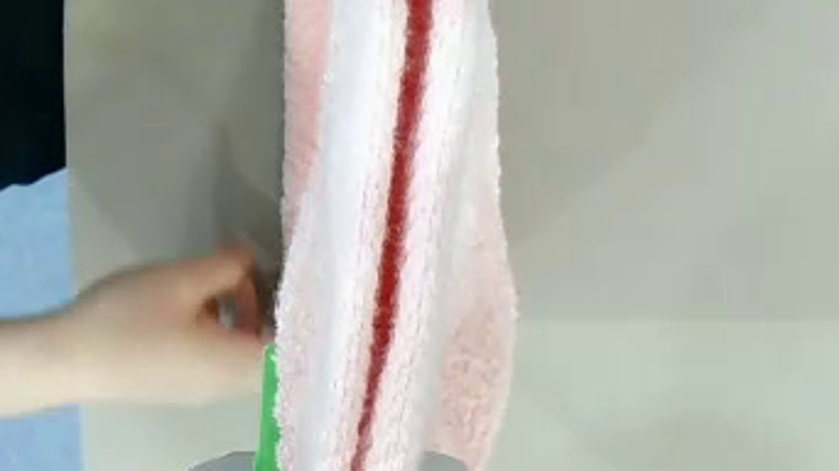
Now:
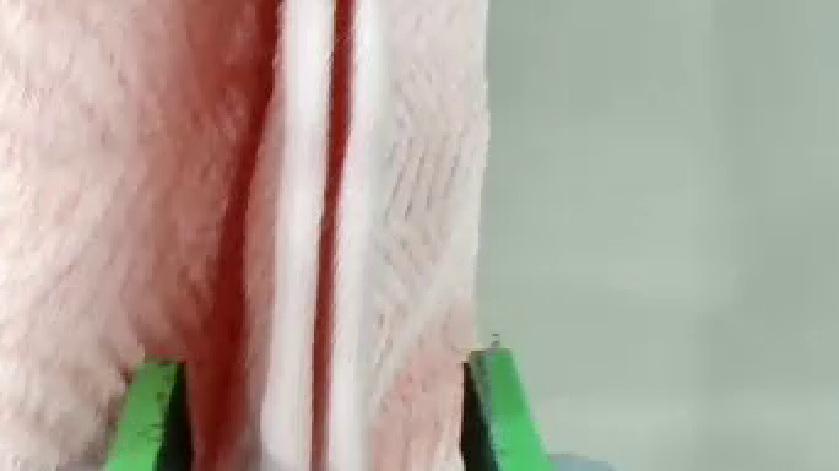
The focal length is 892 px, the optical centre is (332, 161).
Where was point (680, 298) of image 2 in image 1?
[655, 283]
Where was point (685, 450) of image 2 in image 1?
[666, 441]
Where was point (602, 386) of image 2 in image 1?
[576, 378]
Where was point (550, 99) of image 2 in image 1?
[510, 79]
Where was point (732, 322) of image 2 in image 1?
[710, 307]
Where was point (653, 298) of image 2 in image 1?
[627, 284]
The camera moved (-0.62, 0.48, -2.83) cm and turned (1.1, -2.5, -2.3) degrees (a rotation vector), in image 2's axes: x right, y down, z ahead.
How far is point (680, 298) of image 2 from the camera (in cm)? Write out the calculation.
In image 1: (655, 283)
Lens distortion: too large to triangulate
Depth ≈ 48.5 cm
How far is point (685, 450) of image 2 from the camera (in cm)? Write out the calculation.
In image 1: (666, 441)
Lens distortion: too large to triangulate
Depth ≈ 48.8 cm
